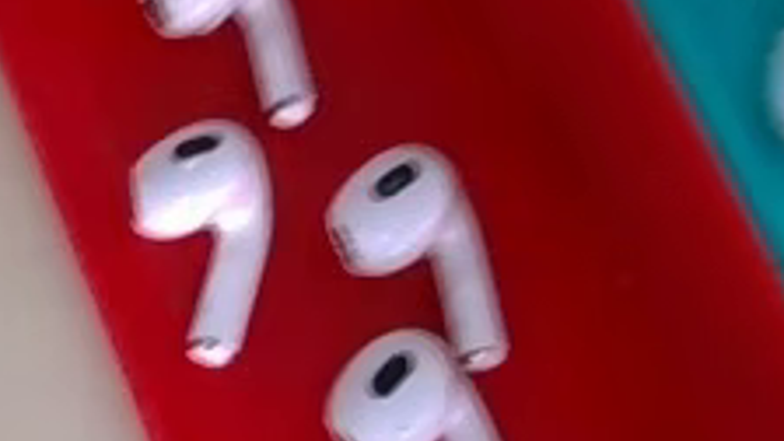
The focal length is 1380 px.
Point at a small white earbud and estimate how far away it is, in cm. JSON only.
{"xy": [201, 183], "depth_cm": 22.1}
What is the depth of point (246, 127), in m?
0.236
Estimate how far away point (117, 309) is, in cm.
22.4
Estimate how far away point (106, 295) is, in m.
0.224
